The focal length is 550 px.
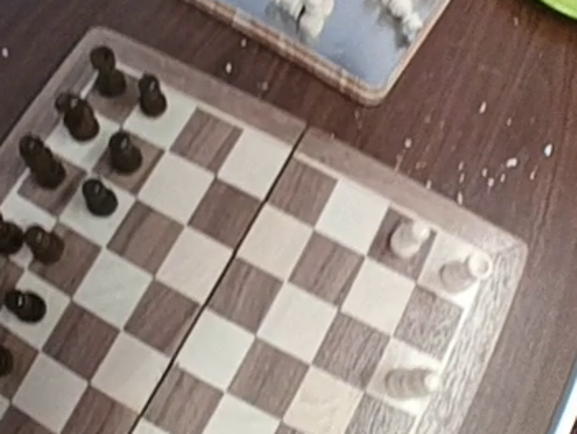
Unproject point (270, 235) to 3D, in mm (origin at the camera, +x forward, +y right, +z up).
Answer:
(277, -9, -9)

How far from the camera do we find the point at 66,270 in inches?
10.24

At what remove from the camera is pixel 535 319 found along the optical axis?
305mm

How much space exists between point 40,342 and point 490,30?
35.3 centimetres

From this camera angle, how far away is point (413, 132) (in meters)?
0.334

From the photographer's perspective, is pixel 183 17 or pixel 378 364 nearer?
pixel 378 364

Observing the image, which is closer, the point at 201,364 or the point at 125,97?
the point at 201,364

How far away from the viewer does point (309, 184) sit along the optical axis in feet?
0.943

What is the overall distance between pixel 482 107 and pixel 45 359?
30.0 centimetres

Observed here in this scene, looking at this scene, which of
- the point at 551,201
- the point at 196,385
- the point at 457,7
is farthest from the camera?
the point at 457,7

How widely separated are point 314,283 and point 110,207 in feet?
0.356

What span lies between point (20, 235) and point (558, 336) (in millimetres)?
308

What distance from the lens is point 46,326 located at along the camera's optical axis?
250 mm

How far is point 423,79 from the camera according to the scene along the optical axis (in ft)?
1.139

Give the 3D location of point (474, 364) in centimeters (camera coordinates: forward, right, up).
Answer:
(26.9, 9.6, -7.6)

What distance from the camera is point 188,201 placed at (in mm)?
278

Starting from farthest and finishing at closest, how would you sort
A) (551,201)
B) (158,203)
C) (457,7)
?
(457,7) > (551,201) > (158,203)

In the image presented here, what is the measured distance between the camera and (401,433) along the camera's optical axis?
25.4 centimetres

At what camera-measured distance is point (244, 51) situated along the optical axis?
33.8 centimetres

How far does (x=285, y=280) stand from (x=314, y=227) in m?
0.031

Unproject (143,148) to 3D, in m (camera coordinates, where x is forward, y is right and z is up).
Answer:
(0.284, -0.076, 0.036)

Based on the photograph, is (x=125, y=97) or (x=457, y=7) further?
(x=457, y=7)

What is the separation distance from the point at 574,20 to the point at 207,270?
343mm
